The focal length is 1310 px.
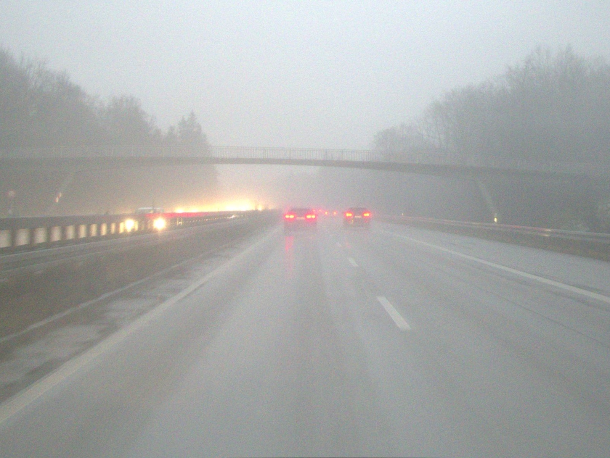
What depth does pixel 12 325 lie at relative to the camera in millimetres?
14871

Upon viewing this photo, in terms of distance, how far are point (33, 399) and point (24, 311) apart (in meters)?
6.00

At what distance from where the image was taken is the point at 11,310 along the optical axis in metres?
16.2

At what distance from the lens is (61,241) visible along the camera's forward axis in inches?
891

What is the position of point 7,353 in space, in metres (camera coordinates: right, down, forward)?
(-2.95, 1.23, 13.01)

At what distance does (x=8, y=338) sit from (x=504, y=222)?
55.3m

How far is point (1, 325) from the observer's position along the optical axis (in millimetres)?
14741

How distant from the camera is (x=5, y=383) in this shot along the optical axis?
11.5 m

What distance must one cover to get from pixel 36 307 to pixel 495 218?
51680 millimetres

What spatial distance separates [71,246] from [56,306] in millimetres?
6402

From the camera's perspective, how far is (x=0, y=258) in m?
18.6

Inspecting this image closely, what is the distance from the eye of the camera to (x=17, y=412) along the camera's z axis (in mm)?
9750

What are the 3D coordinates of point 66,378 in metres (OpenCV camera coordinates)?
(-2.12, 1.32, 11.66)

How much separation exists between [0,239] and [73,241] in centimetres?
543

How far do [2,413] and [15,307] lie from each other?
6.97 meters

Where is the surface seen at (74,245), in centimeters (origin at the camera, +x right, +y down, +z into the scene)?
(-422, 31, 2404)

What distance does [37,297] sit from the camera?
1832 cm

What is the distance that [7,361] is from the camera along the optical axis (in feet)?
42.2
